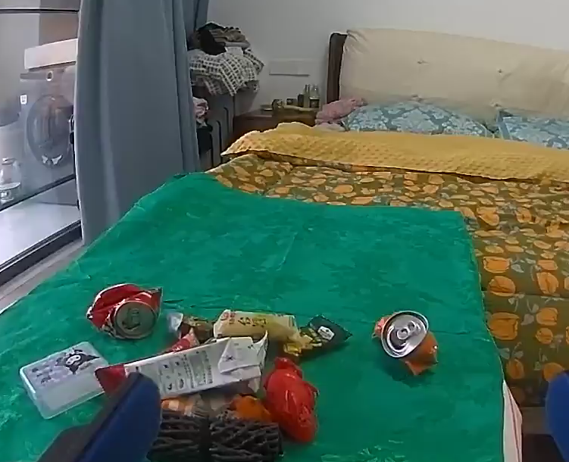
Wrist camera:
Query: Tell me which of point [401, 233] and point [13, 280] sits nearer to the lens.
Result: Of point [401, 233] and point [13, 280], nearest the camera position is point [401, 233].
Query: distance camera point [135, 50]
In metres, please. Round it.
Result: The estimated depth of point [135, 50] from the camera is 1.9m.
Query: Who's closer to the camera, point [483, 129] or point [23, 26]?
Result: Between point [483, 129] and point [23, 26], the one more in the foreground is point [483, 129].
